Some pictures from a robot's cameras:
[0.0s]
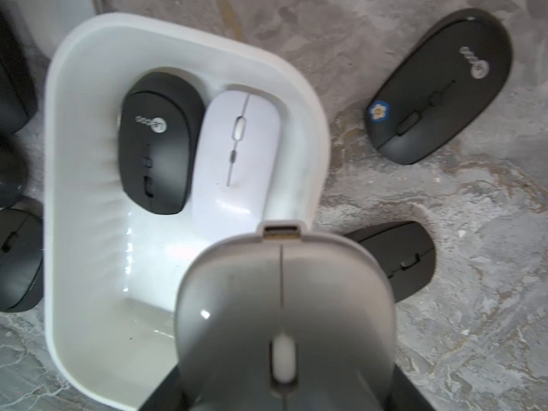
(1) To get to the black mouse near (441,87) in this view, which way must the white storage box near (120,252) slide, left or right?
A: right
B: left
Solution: A
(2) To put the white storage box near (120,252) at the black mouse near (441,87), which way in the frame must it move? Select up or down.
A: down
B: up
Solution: B
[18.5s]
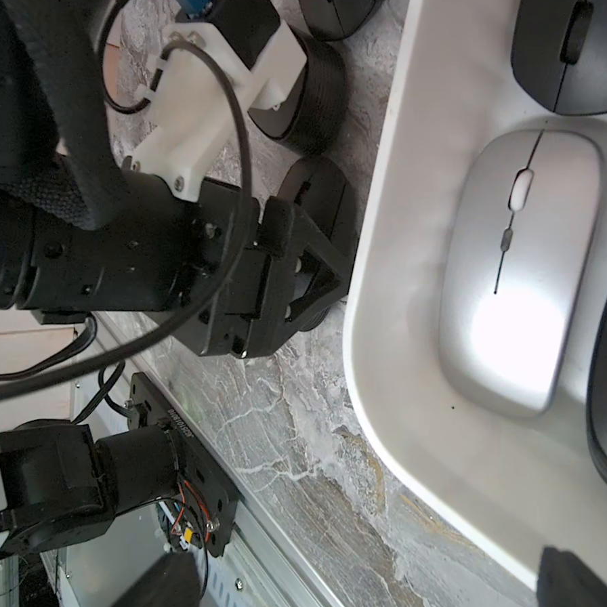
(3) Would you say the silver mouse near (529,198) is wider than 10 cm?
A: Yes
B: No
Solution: B
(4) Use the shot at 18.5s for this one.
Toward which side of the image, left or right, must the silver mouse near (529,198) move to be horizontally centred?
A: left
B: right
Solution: A
